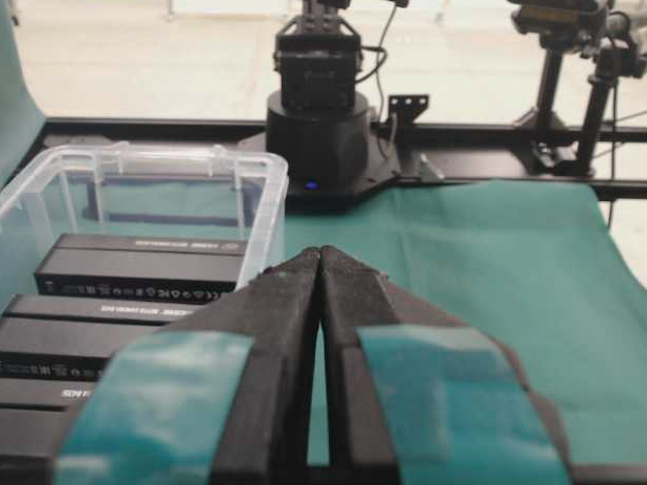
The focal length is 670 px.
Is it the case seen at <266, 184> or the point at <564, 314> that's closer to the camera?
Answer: the point at <564, 314>
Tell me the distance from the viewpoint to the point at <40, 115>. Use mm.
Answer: 838 millimetres
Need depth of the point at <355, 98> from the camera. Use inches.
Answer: 28.5 inches
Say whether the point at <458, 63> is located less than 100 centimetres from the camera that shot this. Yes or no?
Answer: no
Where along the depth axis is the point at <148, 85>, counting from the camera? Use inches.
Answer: 97.4 inches
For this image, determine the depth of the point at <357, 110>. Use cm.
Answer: 71.5 centimetres
